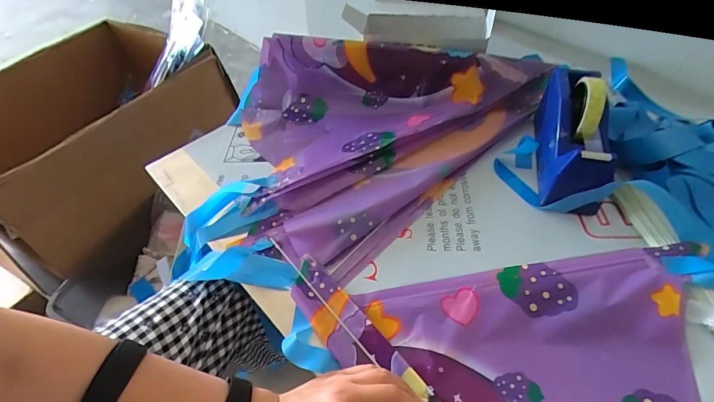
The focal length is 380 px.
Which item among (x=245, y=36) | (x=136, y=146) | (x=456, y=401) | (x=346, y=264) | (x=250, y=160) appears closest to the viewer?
(x=456, y=401)

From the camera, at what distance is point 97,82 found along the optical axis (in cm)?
115.7

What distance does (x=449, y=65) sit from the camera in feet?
2.00

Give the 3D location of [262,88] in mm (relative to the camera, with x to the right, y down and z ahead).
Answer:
(-176, -211, 715)

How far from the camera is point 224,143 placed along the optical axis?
65.5 centimetres

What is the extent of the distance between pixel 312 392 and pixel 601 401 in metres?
0.27

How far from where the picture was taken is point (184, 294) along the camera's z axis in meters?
0.47

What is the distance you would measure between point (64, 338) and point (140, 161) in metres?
0.76

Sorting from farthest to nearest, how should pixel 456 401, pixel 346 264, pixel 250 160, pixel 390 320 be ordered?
1. pixel 250 160
2. pixel 346 264
3. pixel 390 320
4. pixel 456 401

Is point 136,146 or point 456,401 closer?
point 456,401

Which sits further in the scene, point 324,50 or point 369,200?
point 324,50

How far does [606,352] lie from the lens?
1.268 feet

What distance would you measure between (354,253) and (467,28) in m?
0.44

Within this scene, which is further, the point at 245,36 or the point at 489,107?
the point at 245,36

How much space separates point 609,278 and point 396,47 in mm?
444

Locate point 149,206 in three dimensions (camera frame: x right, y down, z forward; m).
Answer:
(-0.518, 0.014, 0.956)

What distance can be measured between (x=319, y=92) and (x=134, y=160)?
55.1 cm

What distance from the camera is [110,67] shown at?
117.9cm

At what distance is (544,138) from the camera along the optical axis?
564mm

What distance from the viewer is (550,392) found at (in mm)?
369

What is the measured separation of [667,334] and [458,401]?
23.1 centimetres

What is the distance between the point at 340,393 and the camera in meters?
0.34

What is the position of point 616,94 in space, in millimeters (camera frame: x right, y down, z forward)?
(470, -192, 695)
